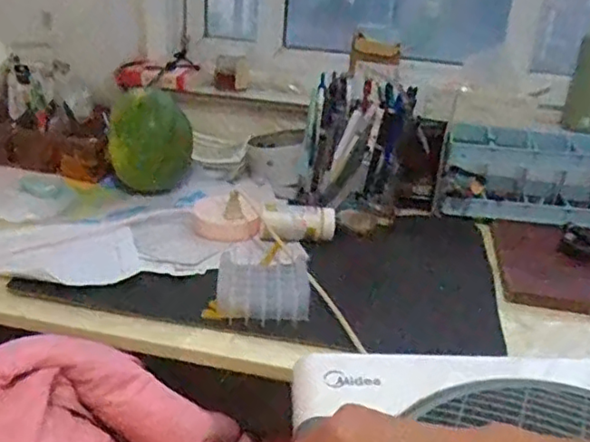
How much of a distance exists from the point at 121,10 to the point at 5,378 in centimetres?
95.5

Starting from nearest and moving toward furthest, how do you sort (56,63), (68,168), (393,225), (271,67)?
(393,225) → (68,168) → (56,63) → (271,67)

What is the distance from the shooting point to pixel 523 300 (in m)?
0.768

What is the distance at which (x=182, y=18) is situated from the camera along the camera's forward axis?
4.295ft

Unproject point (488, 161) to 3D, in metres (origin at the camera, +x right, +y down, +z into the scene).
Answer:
(0.321, -0.099, 1.030)

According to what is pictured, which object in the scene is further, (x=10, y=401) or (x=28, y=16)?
(x=28, y=16)

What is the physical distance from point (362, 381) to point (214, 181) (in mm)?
604

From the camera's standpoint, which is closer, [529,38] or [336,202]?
[336,202]

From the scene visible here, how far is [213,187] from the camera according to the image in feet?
3.477

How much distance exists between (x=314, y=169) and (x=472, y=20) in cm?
56.6

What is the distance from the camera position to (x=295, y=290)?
72.3 cm

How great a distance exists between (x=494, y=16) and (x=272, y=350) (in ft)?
2.760

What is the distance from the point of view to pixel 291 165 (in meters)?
1.041

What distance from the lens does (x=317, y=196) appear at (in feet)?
3.015

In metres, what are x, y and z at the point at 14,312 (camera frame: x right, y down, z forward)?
(-0.318, 0.104, 0.702)

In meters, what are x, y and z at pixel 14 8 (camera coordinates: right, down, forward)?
(-0.534, -0.404, 1.178)

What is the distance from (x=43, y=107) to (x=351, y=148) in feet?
2.146

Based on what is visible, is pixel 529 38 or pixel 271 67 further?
pixel 271 67

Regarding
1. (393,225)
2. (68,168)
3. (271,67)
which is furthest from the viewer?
(271,67)

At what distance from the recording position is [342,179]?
2.943 feet

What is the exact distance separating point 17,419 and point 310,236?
49.6cm

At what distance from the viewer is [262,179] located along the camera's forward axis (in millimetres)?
1072

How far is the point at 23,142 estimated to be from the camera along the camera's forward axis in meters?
1.107
